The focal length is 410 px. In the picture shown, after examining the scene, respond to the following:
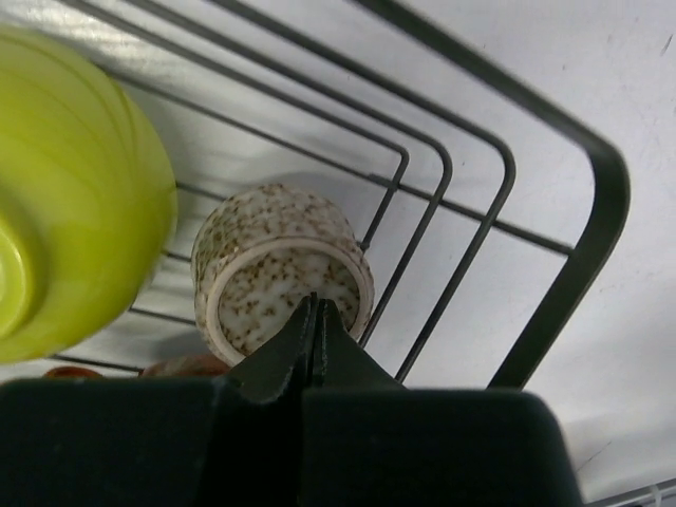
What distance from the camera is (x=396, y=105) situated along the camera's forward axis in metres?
0.194

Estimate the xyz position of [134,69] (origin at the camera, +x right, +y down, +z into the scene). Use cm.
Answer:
(-7.9, -7.3, 16.1)

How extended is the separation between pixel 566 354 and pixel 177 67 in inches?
12.12

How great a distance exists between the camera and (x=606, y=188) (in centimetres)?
10.5

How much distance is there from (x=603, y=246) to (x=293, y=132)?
13.1cm

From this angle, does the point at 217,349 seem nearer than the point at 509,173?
Yes

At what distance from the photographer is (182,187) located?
184mm

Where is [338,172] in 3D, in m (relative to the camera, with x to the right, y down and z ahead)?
(0.001, -0.040, 0.200)

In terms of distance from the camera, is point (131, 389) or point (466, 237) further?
point (466, 237)

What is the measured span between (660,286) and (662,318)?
0.109 feet

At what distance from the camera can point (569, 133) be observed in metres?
0.095

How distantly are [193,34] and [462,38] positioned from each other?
11.9cm

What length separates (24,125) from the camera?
4.04 inches

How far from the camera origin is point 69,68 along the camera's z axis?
0.123 metres

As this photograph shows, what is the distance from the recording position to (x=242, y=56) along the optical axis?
0.168 metres

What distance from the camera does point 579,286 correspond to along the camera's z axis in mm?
113

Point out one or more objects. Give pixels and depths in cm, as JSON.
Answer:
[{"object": "cup", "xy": [280, 269], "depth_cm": 13.8}, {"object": "bowl", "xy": [74, 200], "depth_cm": 10.8}]

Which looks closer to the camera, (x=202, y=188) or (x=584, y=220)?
(x=202, y=188)
